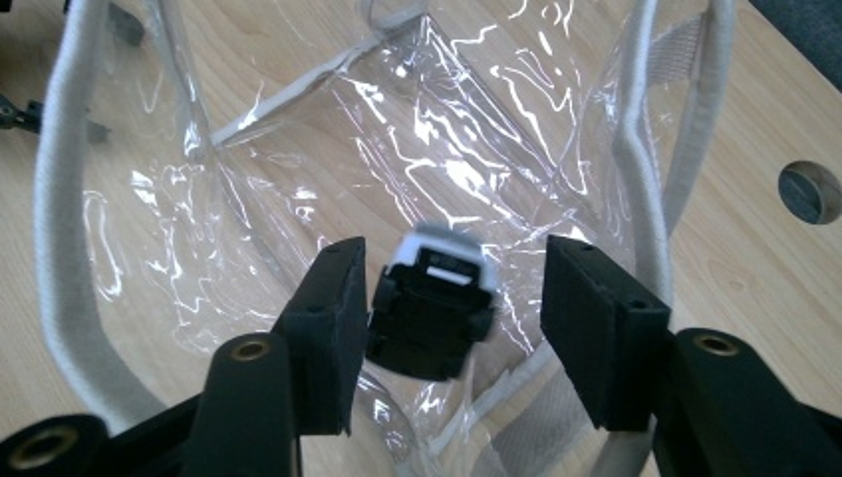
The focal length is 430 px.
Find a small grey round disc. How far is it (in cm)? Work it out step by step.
Location: (809, 191)
Opposite edges: (810, 161), (810, 223)
Apparent size = 223 − 161 = 62 px
Real size ≈ 4.6 cm
Distance from the camera = focal length × real size / apparent size = 430 × 4.6 / 62 = 31.9 cm
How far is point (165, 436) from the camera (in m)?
0.061
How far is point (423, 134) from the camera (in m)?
0.298
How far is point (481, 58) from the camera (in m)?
0.315
